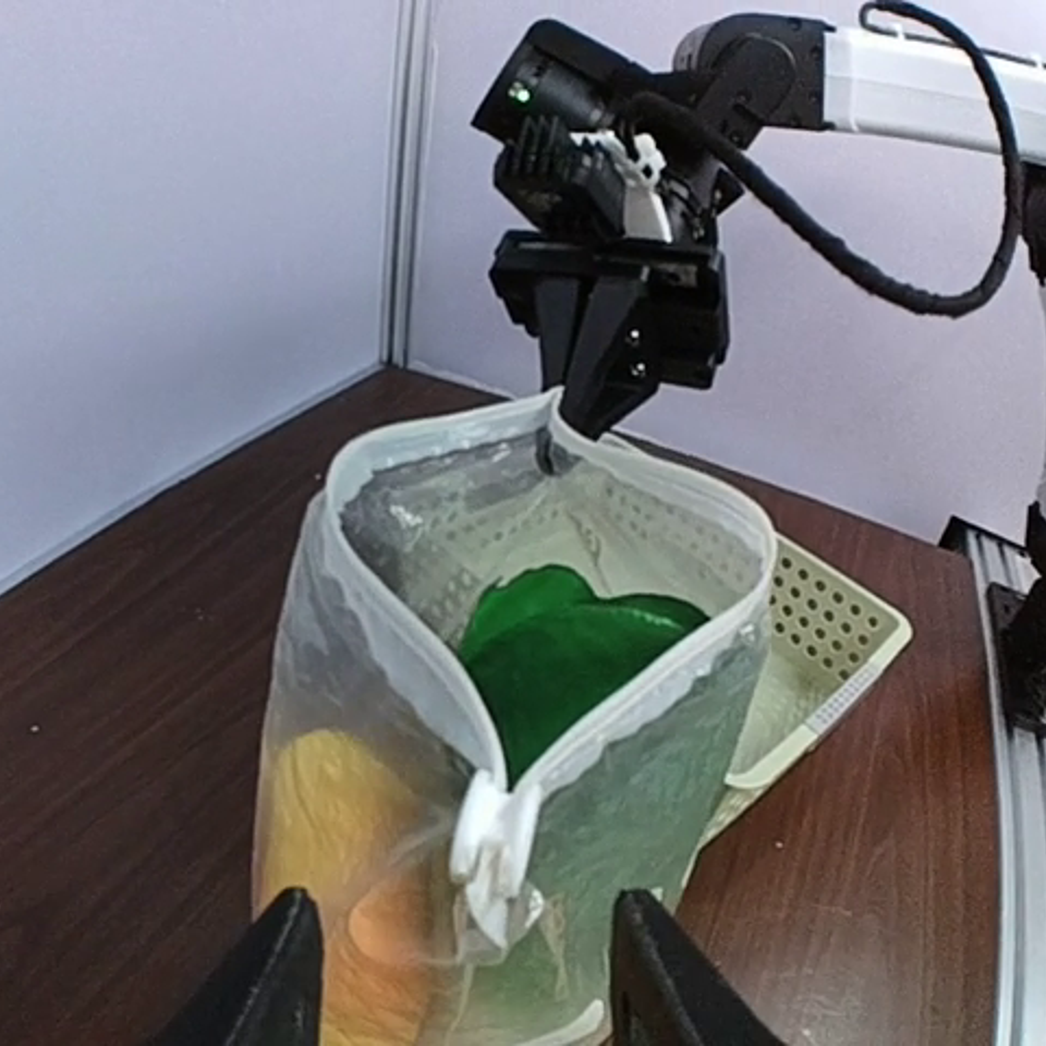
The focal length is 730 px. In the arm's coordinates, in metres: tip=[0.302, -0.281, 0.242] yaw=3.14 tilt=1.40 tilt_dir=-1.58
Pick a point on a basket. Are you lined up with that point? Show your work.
Basket: pixel (840, 633)
Where the gripper would land if lowered vertically: below the picture
Error right in the picture ≈ 0.263 m
Error up in the picture ≈ 0.289 m
Picture right, in the arm's axes = (cos(yaw), sin(yaw)) = (cos(3.14), sin(3.14)) = (-1.000, 0.002)
Picture up, in the arm's axes = (-sin(yaw), cos(yaw)) = (-0.002, -1.000)
Move = error right × picture right + error up × picture up = 0.263 × (-1.000, 0.002) + 0.289 × (-0.002, -1.000) = (-0.264, -0.288) m
Goal = tip + move = (0.302, -0.281) + (-0.264, -0.288) = (0.038, -0.569) m
Length of the move = √((-0.264)² + (-0.288)²) = 0.391 m
Lined up (within 0.02 m)? 0.391 ≥ 0.02, so no
